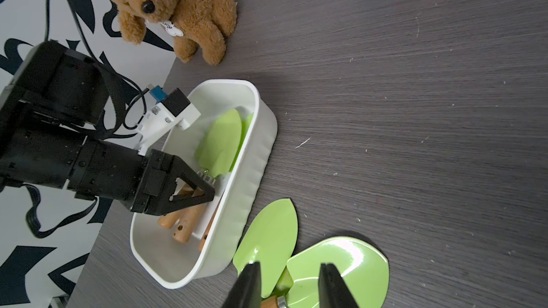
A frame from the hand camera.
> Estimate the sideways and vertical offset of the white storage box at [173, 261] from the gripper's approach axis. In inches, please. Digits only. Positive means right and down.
[-6.2, 7.3]
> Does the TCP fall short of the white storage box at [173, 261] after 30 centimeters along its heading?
no
